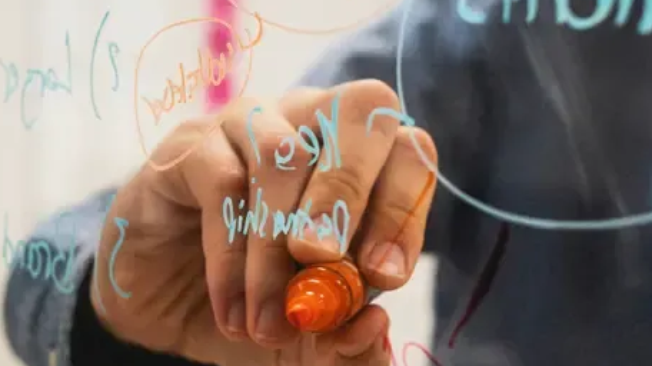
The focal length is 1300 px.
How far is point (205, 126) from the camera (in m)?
0.392
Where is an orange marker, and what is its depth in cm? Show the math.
Pixel: (326, 296)
Edges: (285, 313), (363, 280)
Span in pixels = √((363 - 285)² + (313 - 280)²) = 85 px
Real span ≈ 2.3 cm
Distance = focal length · real span / span in pixels = 1300 · 2.3 / 85 = 35.2 cm
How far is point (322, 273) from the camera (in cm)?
35.4
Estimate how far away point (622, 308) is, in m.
0.323
